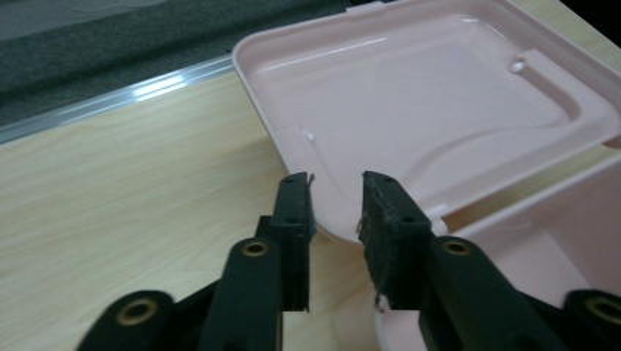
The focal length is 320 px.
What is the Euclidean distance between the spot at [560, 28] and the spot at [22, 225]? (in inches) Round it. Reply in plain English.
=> Roughly 24 inches.
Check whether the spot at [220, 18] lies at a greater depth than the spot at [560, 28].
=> yes
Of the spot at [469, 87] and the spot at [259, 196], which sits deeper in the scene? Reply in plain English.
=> The spot at [259, 196], it's more distant.
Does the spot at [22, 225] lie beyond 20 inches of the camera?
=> no
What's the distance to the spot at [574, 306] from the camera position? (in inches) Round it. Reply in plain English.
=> Around 2 inches.
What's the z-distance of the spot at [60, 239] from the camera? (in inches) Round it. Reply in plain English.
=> About 9 inches from the camera.
